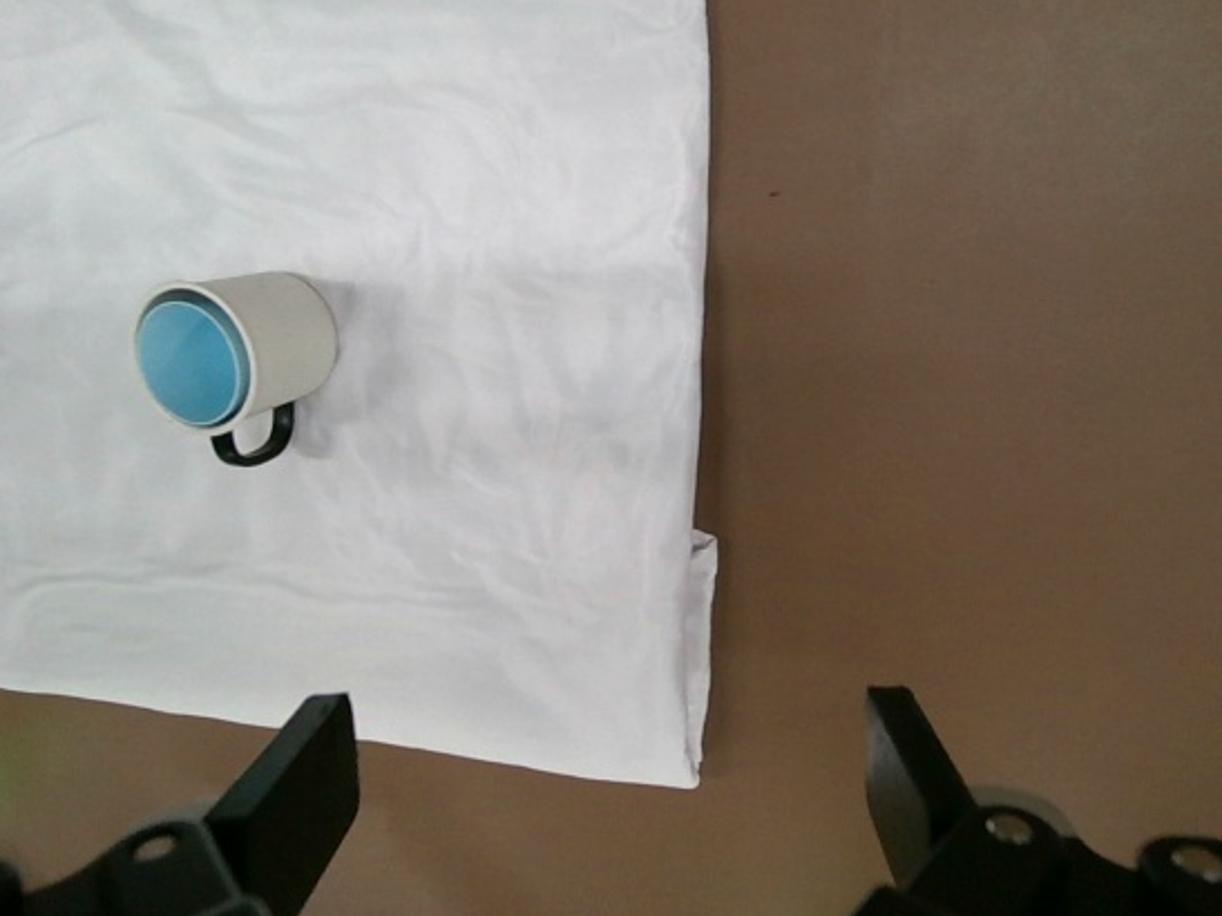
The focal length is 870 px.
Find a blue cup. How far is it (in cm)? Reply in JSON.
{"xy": [195, 358], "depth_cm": 50.7}
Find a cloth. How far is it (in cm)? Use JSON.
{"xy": [407, 83], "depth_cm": 53.9}
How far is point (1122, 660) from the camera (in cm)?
54.4
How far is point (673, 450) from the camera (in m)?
0.554
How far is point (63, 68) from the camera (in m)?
0.578
